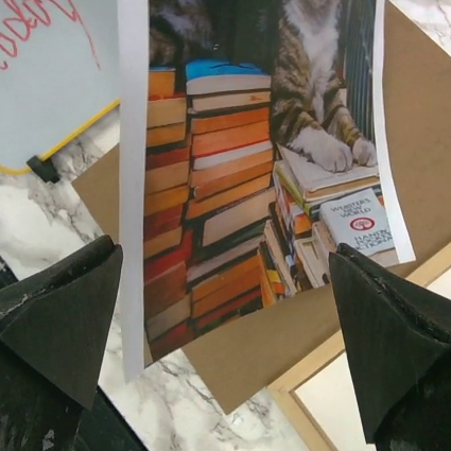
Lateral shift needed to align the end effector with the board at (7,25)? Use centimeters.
From here, 21.0 cm to the left.

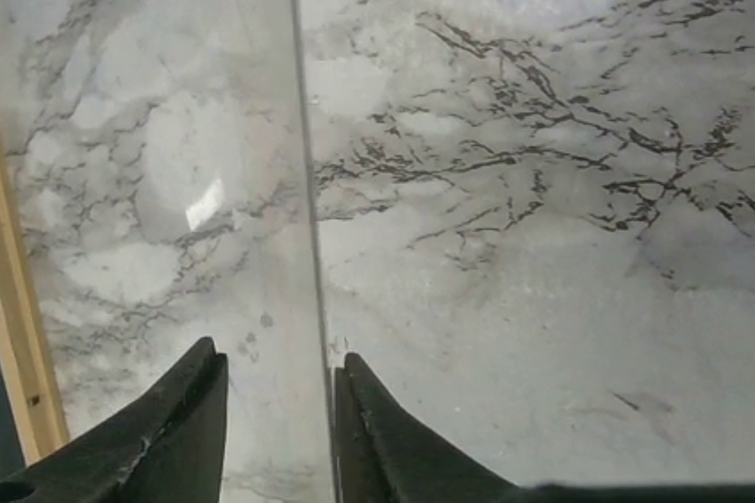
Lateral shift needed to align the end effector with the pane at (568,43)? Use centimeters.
From here, 6.8 cm to the right.

